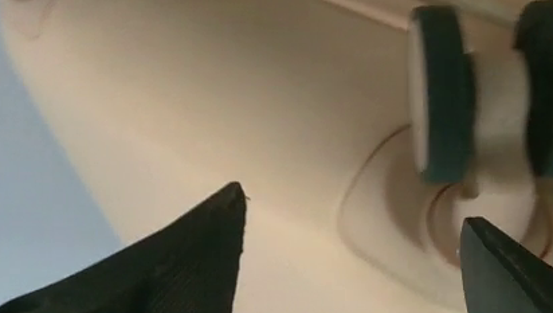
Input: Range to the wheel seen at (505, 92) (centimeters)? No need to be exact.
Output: 17 centimeters
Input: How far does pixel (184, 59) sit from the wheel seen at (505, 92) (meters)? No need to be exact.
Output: 0.15 meters
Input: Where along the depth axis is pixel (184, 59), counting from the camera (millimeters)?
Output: 272 millimeters
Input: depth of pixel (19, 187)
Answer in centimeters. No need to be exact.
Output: 69 centimeters
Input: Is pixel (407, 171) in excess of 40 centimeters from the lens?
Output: Nope
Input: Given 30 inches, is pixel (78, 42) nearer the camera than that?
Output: Yep
